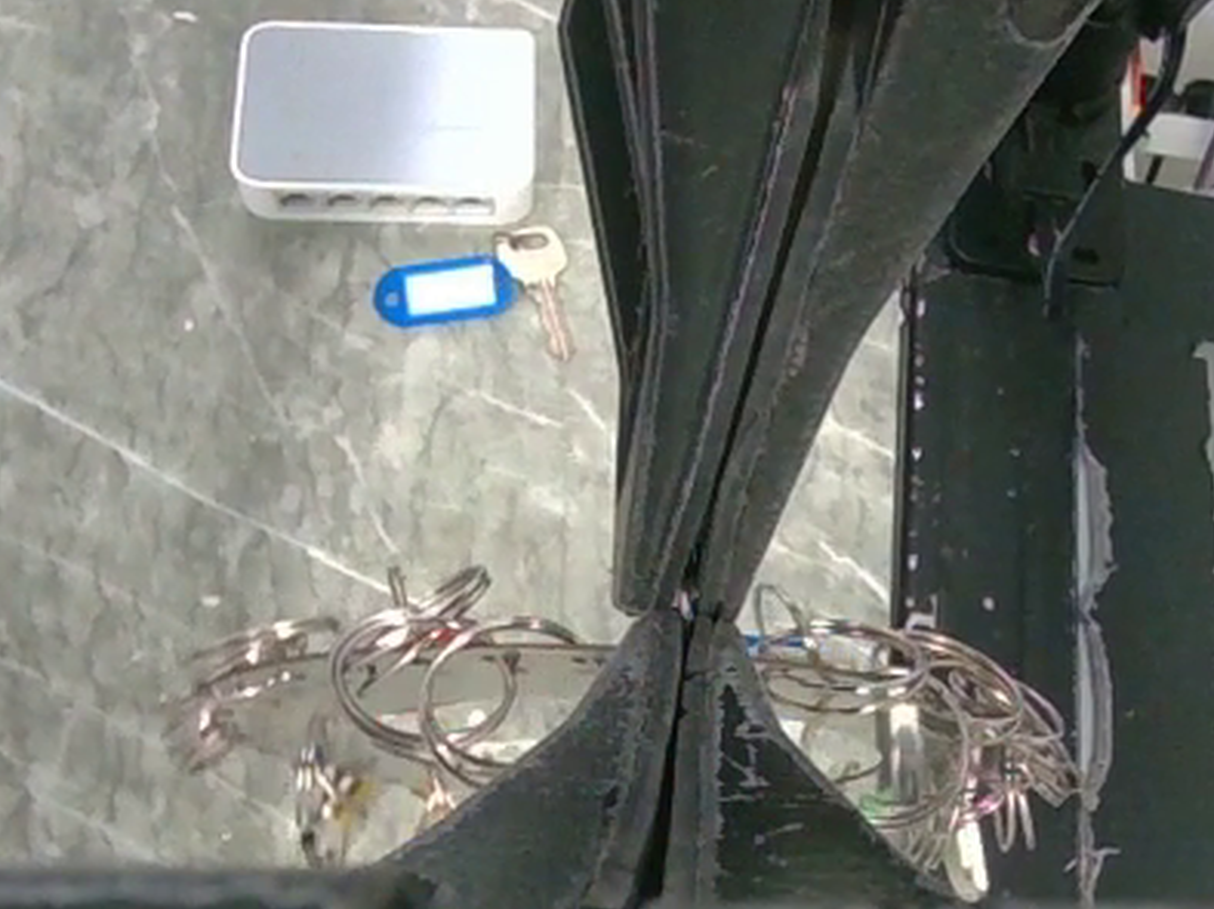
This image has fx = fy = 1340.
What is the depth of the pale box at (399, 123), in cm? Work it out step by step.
Actual size ≈ 10.6 cm
Opposite edges: (233, 118), (538, 129)
Size in pixels = √((538 − 233)² + (129 − 118)²) = 305 px
Distance = focal length × actual size ÷ size in pixels = 1340 × 10.6 ÷ 305 = 46.6 cm
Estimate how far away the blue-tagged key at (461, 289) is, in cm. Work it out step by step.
Actual size ≈ 5.1 cm
Opposite edges: (373, 302), (517, 281)
Size in pixels = √((517 − 373)² + (302 − 281)²) = 146 px
Distance = focal length × actual size ÷ size in pixels = 1340 × 5.1 ÷ 146 = 46.8 cm
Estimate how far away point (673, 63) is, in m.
0.114
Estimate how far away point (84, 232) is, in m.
0.464
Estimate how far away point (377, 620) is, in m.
0.424
